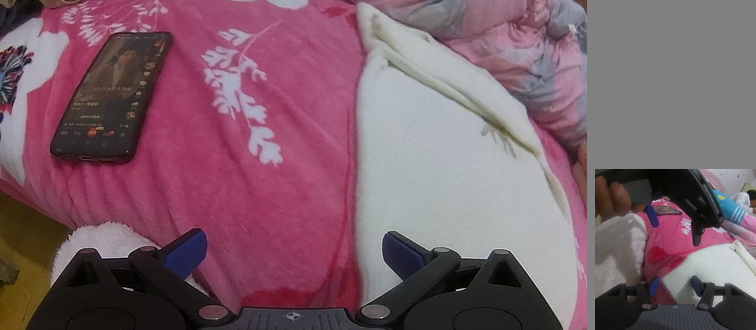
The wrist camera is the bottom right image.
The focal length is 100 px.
> How far into the scene is the point at 709,223, counting from the camera? In centimeters, please.
About 10.3cm.
> At what distance from the camera does the person at 745,200 appear? In centimeters, please.
About 78.9cm.
> Let me check the distance from the point at 709,223 to the person at 745,200. In centimeters, please.
About 115.0cm.
> How far is the point at 742,250 away from the point at 689,271? In centimeters, please.
About 35.5cm.
> Estimate depth: the point at 721,236. In centimeters, please.
About 44.5cm.
> Tell me how far into the scene the point at 644,272 sits, measured from the camera. In centimeters, please.
About 19.1cm.
> Now find how far the point at 755,288 is from the point at 644,272. In centimeters, please.
About 30.5cm.
> Checking: how far is the point at 755,288 from my camera right now? In centimeters, please.
About 19.4cm.
